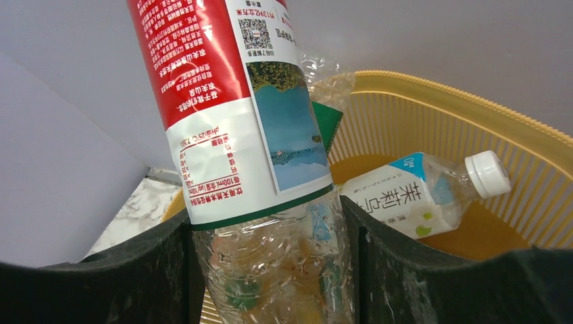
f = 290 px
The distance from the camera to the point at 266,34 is 10 centimetres.
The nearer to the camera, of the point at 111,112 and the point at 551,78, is the point at 551,78.
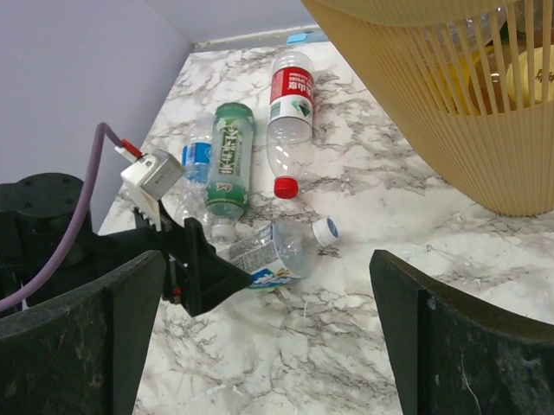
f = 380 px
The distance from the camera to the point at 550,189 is 30 centimetres.
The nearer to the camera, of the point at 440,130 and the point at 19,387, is the point at 19,387.
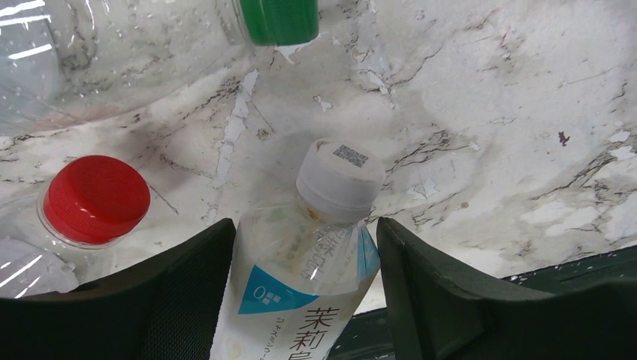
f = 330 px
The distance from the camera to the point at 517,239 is 19 centimetres.
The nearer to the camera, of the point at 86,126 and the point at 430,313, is the point at 430,313.
